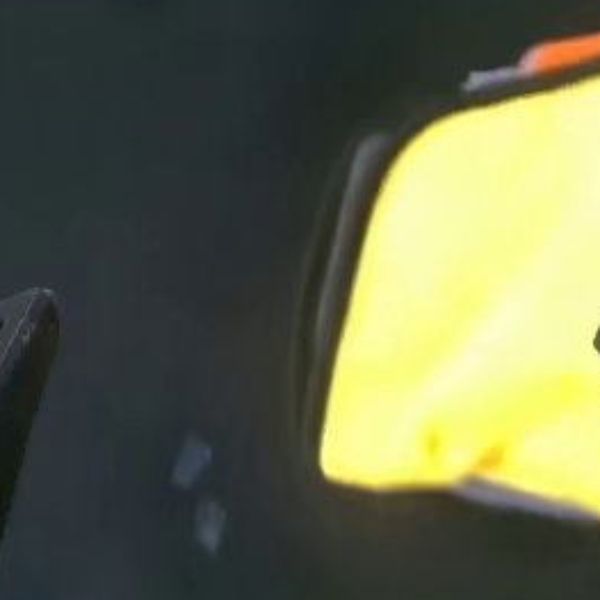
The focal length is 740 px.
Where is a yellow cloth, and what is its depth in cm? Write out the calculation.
Pixel: (566, 201)
Endpoints: (504, 484), (586, 77)
Span in the image = sqrt((586 - 504)**2 + (484 - 77)**2) = 415 px
True span ~ 14.4 cm
Depth = focal length * true span / span in the image = 740 * 14.4 / 415 = 25.7 cm
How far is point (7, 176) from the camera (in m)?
0.59
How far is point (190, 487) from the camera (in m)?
0.43
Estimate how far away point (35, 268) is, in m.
0.55
